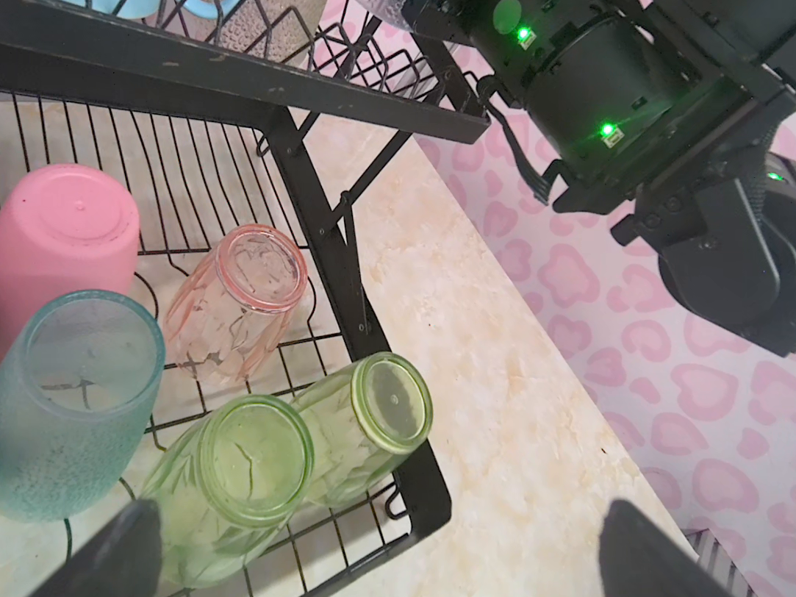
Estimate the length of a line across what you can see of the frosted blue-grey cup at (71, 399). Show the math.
Actual span ≈ 12.6 cm
Edge pixels: (12, 518), (124, 295)
Apparent span = √((124 − 12)² + (518 − 295)²) = 250 px
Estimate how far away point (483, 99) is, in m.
0.31
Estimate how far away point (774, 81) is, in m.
0.17
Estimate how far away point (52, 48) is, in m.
0.17
